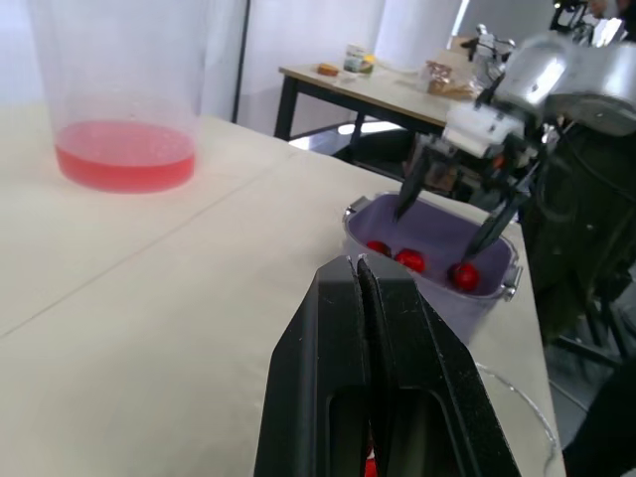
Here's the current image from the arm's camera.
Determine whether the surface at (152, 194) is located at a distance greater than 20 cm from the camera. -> yes
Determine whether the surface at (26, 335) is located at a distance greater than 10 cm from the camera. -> yes
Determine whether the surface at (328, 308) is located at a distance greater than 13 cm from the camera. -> no
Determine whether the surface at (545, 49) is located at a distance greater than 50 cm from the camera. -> no
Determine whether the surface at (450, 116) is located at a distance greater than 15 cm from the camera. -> yes
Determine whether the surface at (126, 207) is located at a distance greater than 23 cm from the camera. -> yes
